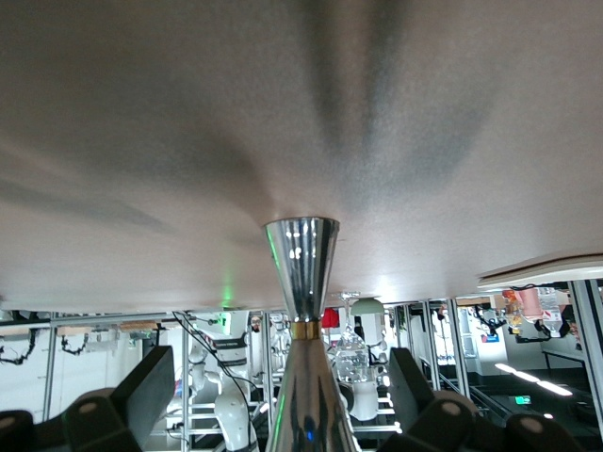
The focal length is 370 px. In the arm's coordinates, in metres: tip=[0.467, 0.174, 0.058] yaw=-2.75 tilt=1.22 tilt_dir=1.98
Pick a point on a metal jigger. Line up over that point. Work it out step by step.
Metal jigger: at (311, 423)
Going straight down, the gripper lands at: (281, 367)
Gap right in the picture ≈ 0.012 m
Gap up in the picture ≈ 0.007 m (measured parallel to the ground, though from here the point appears below the landing spot)
Picture right, in the arm's axes = (cos(yaw), sin(yaw)) = (cos(-2.75), sin(-2.75)) = (-0.924, -0.382)
Picture up, in the arm's axes = (-sin(yaw), cos(yaw)) = (0.382, -0.924)
Move = gap right * picture right + gap up * picture up = 0.012 * (-0.924, -0.382) + 0.007 * (0.382, -0.924) = (-0.008, -0.011) m
New position = tip + move = (0.467, 0.174) + (-0.008, -0.011) = (0.459, 0.163) m
Distance to move = sqrt((-0.008)^2 + (-0.011)^2) = 0.014 m
Already lined up (within 0.02 m)? 0.014 < 0.02, so yes
